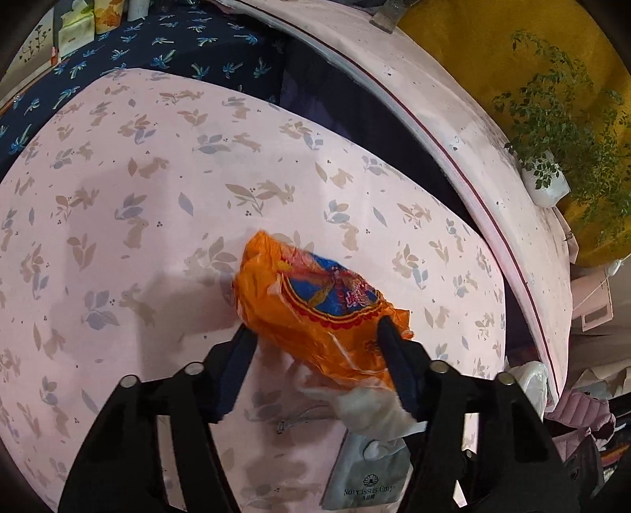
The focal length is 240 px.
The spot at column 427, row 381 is 10 cm above the bed.
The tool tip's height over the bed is 3 cm.
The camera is 15 cm above the bed.
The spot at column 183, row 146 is 0 cm above the bed.
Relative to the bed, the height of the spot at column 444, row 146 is 3 cm.
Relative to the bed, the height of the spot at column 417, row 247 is 0 cm.
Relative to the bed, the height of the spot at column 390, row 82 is 4 cm.
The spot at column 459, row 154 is 4 cm above the bed.
